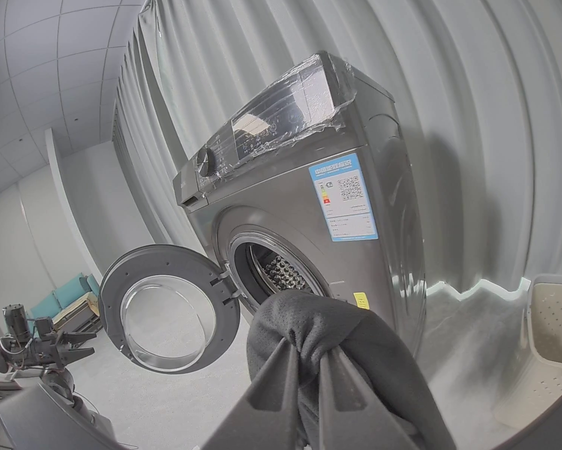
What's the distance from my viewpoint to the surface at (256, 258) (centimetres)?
63.3 cm

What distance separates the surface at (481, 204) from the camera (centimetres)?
49.7 cm

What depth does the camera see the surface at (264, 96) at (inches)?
9.7 in

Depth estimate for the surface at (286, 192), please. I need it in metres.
0.294 m

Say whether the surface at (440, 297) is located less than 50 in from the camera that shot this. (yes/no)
yes

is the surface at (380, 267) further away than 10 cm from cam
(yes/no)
yes

